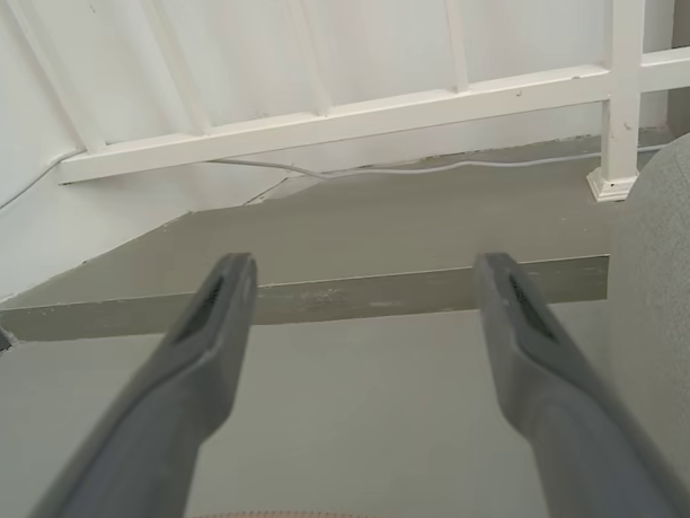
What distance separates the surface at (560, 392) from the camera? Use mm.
Approx. 77 mm
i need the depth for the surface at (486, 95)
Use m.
Approx. 0.708 m
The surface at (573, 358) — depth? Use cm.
Approx. 8.2 cm
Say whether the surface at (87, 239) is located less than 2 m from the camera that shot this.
Yes
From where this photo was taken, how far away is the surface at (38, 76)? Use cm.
Approx. 81.6 cm
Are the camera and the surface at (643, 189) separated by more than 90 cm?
No
